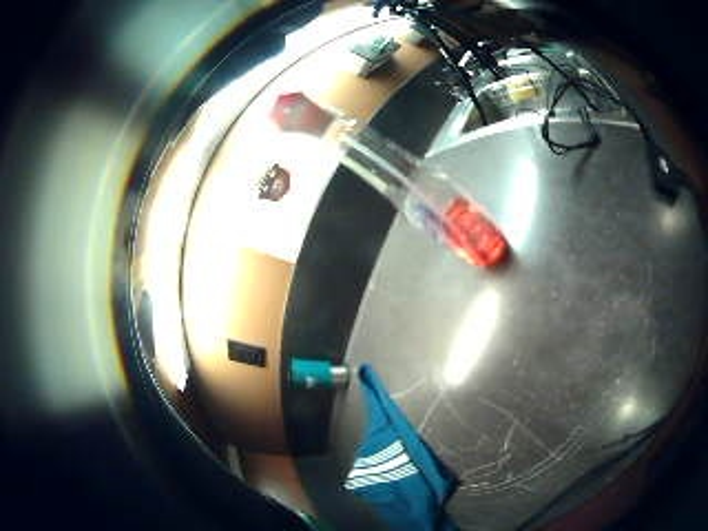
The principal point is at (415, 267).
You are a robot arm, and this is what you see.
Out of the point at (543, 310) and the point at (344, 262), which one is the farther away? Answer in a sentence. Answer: The point at (344, 262) lies farther out.
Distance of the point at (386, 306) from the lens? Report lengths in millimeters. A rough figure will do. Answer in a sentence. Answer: I'd say 415 mm.
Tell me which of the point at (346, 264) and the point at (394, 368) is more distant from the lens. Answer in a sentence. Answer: The point at (346, 264) is farther.
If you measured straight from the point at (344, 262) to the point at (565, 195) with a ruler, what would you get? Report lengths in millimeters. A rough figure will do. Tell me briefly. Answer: Around 509 mm, point to point.
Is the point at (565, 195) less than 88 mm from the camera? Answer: No.
